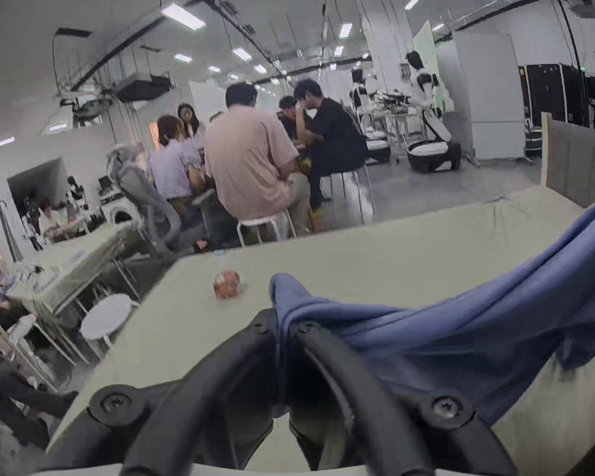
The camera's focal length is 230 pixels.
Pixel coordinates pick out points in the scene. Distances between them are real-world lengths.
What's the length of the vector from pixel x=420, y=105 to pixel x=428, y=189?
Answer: 0.98 m
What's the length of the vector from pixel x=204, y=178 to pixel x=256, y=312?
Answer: 1.14 m
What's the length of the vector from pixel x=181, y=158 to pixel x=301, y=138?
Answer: 0.90 m
